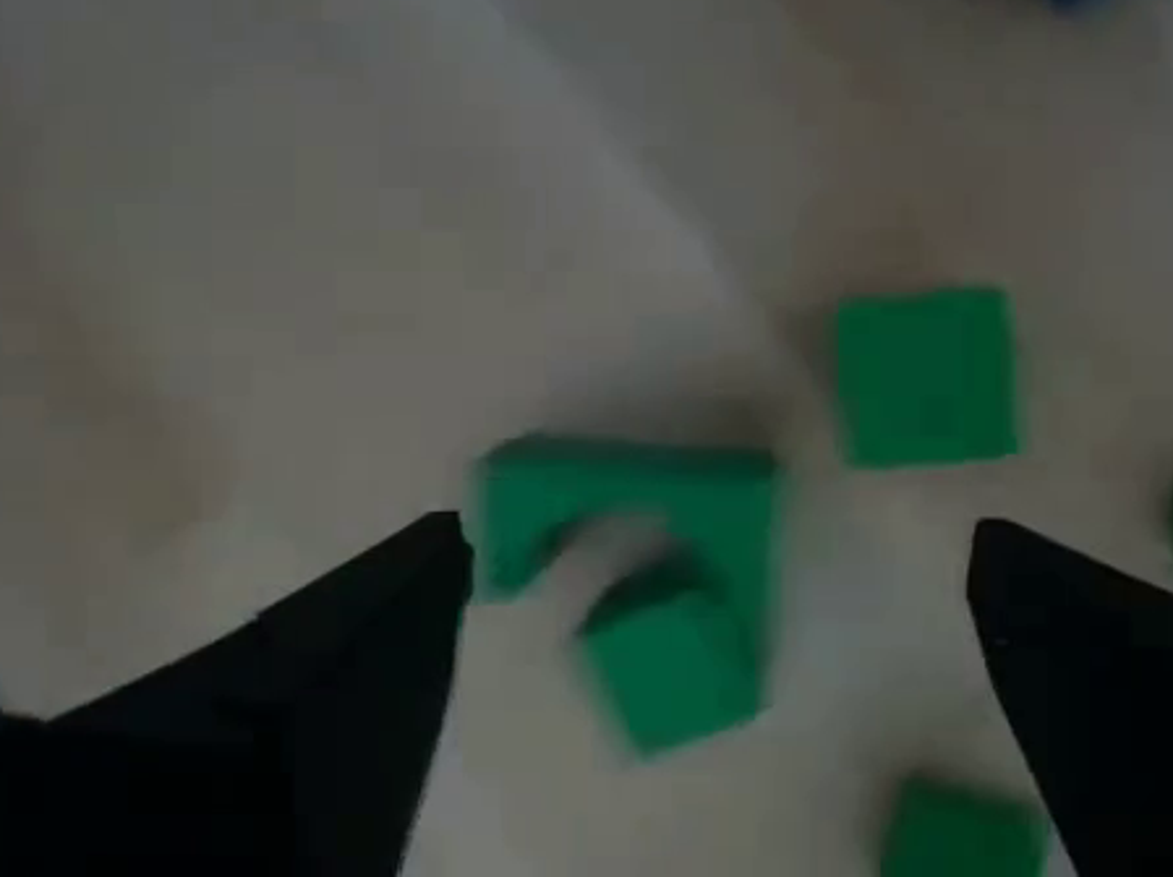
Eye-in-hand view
To stop the green cube at (x=667, y=653) from being pushed sideways into the green block at (x=923, y=345), which side of the green cube at (x=667, y=653) should a stopper go on, left or right, as the camera sees it?
right

If the camera were centred on the green block at (x=923, y=345) and should pan to centre the green cube at (x=667, y=653), which pan direction would be an error, left or right?
right

In a top-to-bottom list of what's in the photo, would the green cube at (x=667, y=653) be placed ahead of the green block at (x=923, y=345)?
no

